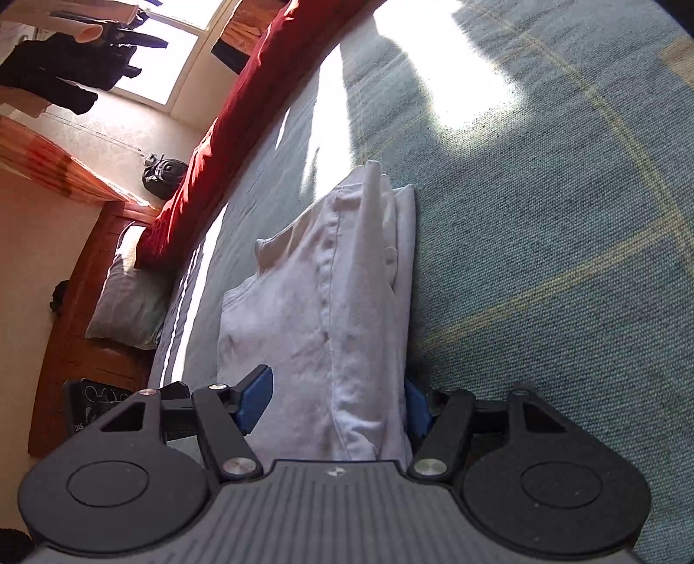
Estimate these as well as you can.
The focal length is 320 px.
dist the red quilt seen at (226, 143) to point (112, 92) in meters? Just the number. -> 2.42
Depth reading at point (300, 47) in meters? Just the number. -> 0.56
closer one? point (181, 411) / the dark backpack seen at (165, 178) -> point (181, 411)
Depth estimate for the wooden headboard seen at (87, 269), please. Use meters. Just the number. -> 1.32
